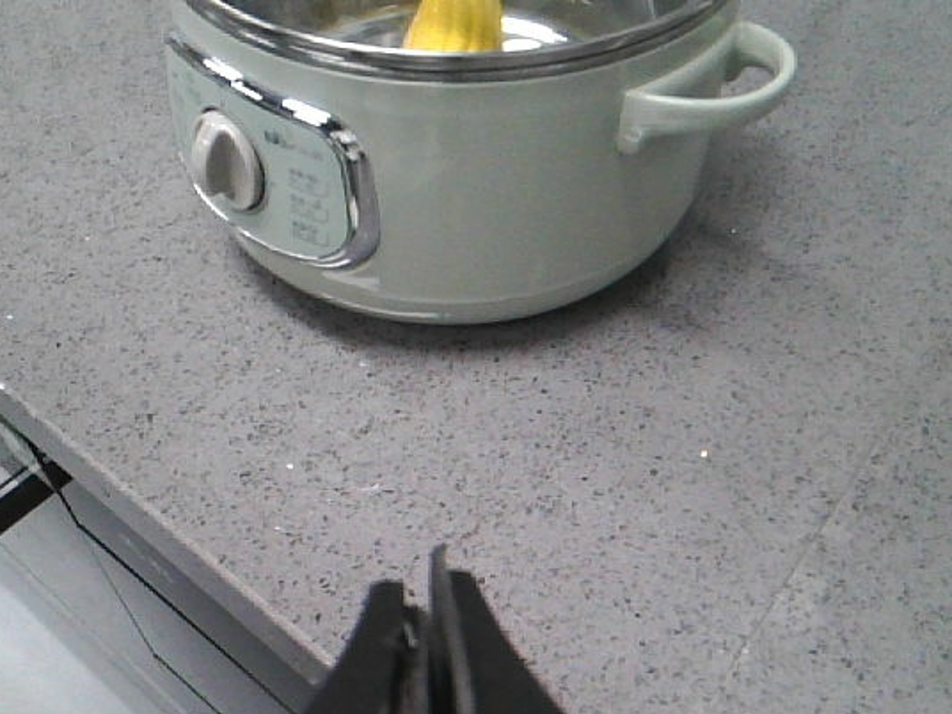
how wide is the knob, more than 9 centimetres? No.
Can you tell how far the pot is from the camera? About 32.1 centimetres.
